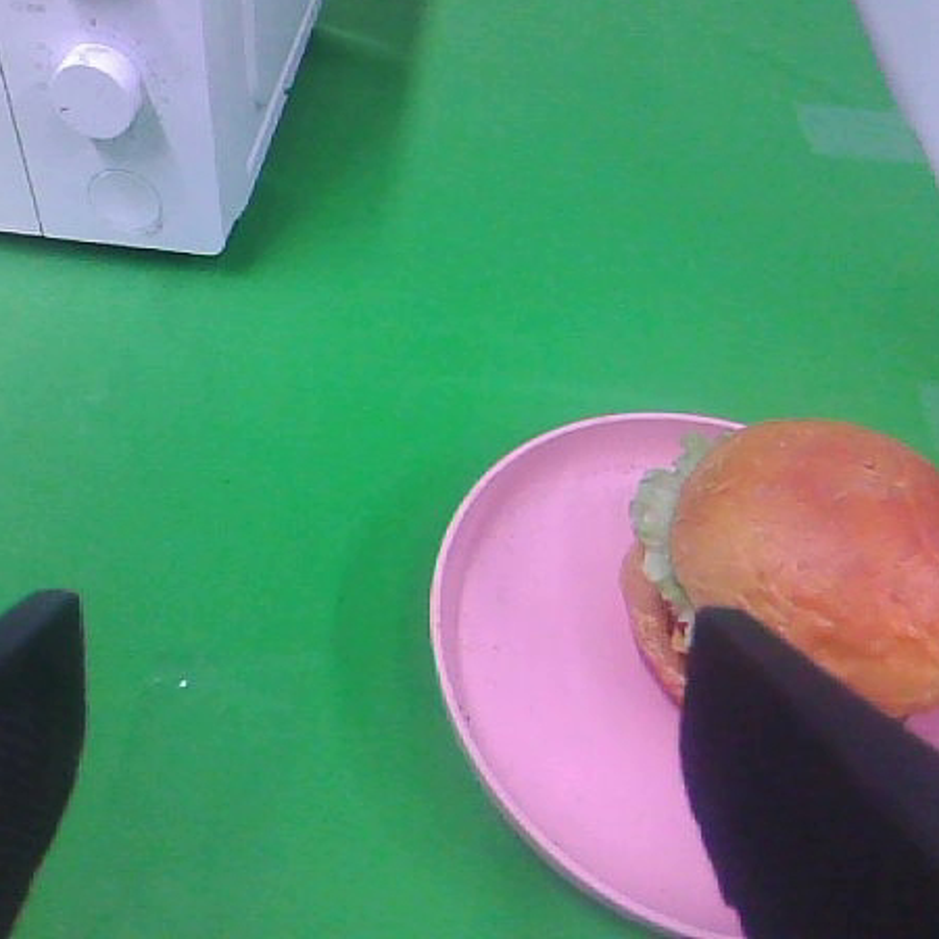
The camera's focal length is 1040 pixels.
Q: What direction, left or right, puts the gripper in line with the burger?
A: right
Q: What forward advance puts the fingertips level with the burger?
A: 17.3 cm
